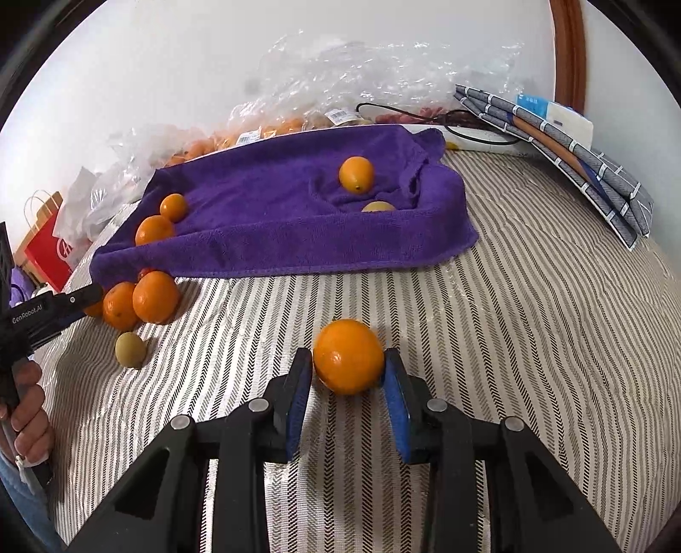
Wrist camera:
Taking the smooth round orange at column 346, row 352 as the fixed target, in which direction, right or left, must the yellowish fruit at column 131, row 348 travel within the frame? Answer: right
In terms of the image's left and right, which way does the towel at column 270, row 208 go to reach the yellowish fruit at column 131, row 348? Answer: left
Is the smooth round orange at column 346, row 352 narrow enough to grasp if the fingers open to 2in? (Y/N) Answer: Y
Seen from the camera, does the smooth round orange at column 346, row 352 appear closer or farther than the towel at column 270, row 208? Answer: closer
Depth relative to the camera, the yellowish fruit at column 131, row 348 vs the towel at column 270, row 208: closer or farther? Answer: closer
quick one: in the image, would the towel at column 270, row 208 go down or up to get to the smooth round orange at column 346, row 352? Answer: down
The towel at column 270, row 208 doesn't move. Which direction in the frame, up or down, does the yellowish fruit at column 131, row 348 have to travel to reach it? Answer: up
